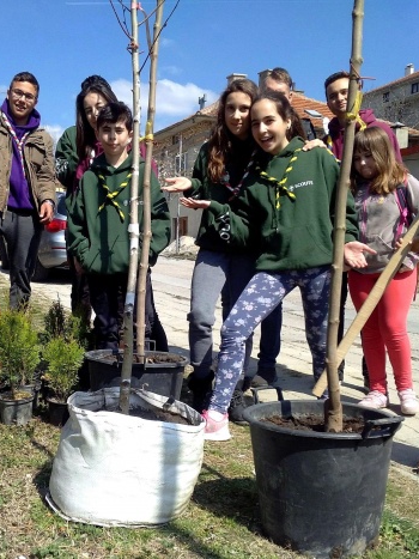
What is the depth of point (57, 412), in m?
3.598
